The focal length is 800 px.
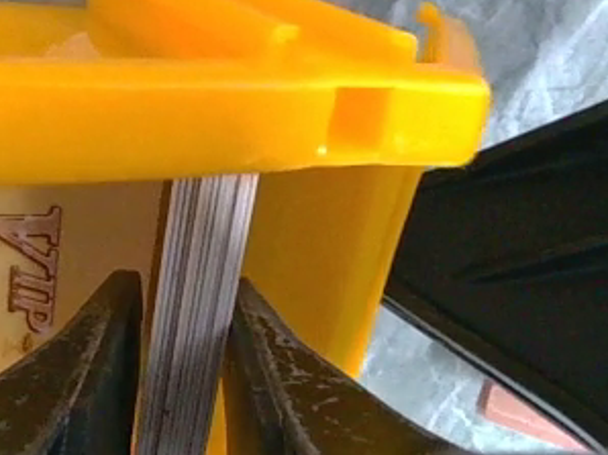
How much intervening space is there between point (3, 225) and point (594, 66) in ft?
0.51

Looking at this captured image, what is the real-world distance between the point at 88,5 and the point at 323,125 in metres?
0.07

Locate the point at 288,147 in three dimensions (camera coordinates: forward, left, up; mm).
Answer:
(87, 2, 9)

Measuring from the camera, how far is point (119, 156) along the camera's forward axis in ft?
0.24

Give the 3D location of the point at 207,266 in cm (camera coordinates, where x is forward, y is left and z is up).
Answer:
(12.0, 1.5, -0.6)

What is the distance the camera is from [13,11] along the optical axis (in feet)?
0.42

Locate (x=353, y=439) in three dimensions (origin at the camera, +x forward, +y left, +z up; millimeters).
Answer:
(77, -4, -20)

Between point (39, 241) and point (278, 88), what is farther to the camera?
point (39, 241)

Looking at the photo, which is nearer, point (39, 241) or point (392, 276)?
point (39, 241)

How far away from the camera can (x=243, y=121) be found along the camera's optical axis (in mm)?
81

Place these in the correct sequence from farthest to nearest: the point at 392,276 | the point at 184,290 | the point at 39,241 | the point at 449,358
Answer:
the point at 449,358, the point at 392,276, the point at 39,241, the point at 184,290

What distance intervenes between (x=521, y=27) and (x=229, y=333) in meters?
0.12

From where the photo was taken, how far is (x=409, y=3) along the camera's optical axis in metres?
0.18

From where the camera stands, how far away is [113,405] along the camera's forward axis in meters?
0.10

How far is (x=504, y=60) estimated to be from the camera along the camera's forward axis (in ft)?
0.65

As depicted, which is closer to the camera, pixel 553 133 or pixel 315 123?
pixel 315 123

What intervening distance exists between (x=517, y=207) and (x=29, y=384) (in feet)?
0.34

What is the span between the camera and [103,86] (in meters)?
0.07

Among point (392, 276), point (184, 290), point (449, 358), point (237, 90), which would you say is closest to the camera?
point (237, 90)

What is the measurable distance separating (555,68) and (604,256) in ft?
0.25

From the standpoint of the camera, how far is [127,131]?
7.4cm

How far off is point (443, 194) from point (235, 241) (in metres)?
0.06

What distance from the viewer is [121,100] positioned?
7.2 cm
